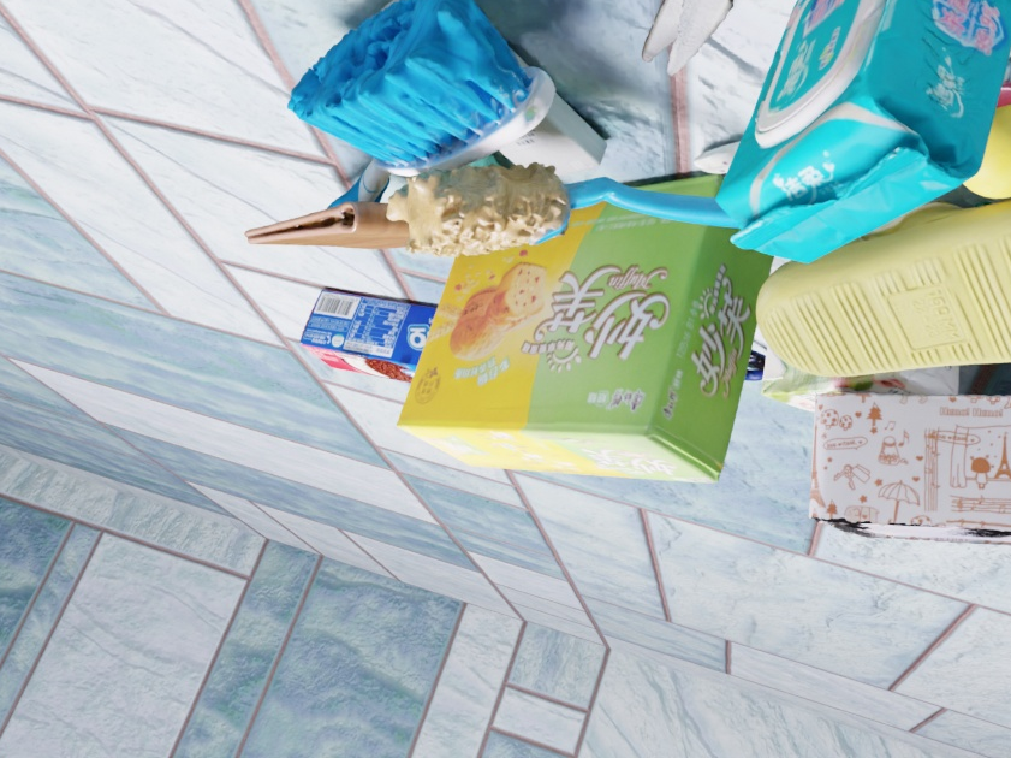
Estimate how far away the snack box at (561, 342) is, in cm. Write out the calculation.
Edge pixels: (425, 342), (752, 342)
True span ≈ 19.5 cm
Apparent span = 752 - 425 = 327 px
Focal length ≈ 1100 px
Depth = focal length · true span / apparent span = 1100 · 19.5 / 327 = 65.6 cm
